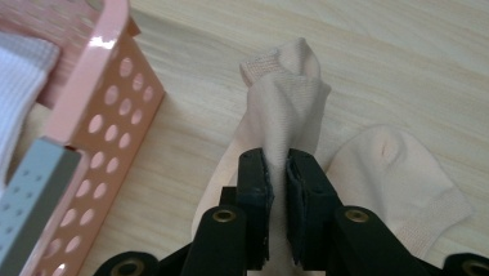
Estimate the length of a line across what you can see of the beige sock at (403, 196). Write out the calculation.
Real span ≈ 7.4 cm
Edge pixels: (352, 139), (438, 235)
Span in the image = √((438 − 352)² + (235 − 139)²) = 129 px
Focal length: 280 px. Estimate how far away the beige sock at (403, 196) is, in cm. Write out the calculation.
Depth = focal length × real span ÷ span in the image = 280 × 7.4 ÷ 129 = 16.1 cm
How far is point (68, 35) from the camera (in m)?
0.164
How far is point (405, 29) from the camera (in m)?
0.192
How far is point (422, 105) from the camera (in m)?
0.179
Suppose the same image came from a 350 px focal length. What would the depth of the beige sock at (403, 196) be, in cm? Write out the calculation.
Depth = focal length × real span ÷ span in the image = 350 × 7.4 ÷ 129 = 20.1 cm
